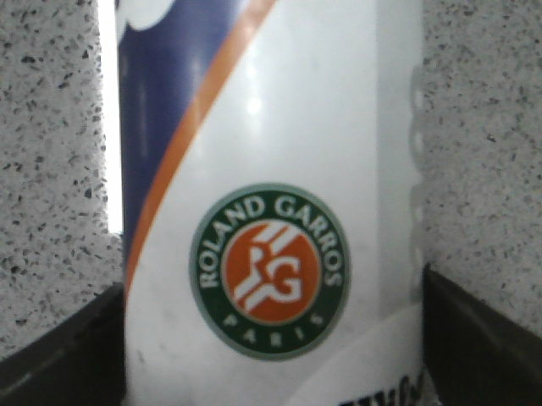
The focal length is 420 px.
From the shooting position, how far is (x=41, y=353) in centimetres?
7.9

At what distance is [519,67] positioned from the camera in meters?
0.15

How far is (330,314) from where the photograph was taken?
0.08 m

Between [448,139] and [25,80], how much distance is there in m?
0.14

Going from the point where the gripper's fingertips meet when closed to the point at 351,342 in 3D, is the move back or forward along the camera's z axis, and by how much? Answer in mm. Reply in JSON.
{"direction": "back", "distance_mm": 39}

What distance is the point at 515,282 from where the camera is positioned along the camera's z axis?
0.16 metres

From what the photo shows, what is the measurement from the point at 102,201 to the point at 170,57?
7.7 centimetres

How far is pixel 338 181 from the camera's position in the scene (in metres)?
0.07

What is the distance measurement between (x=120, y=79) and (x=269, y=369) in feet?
0.20

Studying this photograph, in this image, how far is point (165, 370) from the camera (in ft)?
0.25

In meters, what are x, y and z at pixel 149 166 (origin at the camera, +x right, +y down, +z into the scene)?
(-0.022, -0.005, 0.076)

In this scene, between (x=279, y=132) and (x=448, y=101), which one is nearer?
(x=279, y=132)

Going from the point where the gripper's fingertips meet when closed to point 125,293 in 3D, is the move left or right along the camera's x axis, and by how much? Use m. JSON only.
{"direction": "left", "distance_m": 0.031}

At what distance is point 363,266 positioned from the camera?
3.06 inches

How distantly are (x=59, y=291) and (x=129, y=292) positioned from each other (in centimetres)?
6.9

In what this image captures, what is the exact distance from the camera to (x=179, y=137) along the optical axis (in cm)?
7.4

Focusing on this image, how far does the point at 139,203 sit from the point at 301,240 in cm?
3.1

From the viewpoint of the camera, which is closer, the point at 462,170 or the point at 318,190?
the point at 318,190

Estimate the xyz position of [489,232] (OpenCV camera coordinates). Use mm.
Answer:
(81, 14, 155)

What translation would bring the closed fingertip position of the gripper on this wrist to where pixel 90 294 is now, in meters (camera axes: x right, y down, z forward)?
(-0.061, 0.001, 0.021)

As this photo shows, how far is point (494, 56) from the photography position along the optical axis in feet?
0.49

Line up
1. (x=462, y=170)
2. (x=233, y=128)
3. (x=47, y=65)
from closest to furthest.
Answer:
(x=233, y=128) < (x=47, y=65) < (x=462, y=170)

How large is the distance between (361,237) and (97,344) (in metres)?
0.06

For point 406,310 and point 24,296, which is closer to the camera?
point 406,310

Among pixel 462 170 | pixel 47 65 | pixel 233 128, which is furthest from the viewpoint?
pixel 462 170

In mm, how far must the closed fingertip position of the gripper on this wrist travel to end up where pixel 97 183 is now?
71

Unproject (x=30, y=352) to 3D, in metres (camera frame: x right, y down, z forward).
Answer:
(-0.045, 0.030, 0.079)
